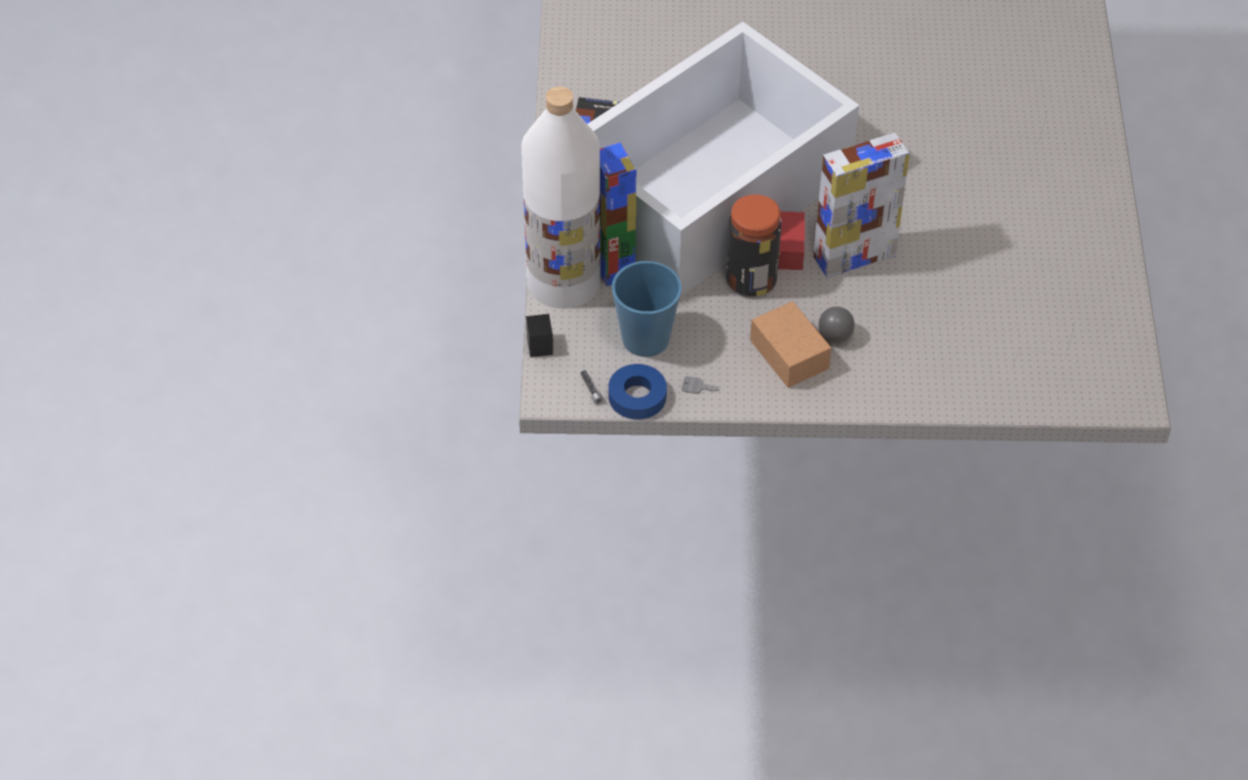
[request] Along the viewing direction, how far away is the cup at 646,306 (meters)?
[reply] 2.91 m.
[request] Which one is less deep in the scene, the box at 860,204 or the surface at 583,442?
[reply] The box at 860,204.
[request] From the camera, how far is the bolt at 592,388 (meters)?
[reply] 2.85 m.
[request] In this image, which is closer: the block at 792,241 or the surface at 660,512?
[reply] The block at 792,241.
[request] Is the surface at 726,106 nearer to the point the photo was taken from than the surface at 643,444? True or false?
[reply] True.
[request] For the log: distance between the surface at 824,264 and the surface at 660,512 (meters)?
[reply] 0.80 m.
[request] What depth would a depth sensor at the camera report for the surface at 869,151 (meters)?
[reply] 2.86 m.
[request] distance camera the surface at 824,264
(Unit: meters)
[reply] 2.97 m.
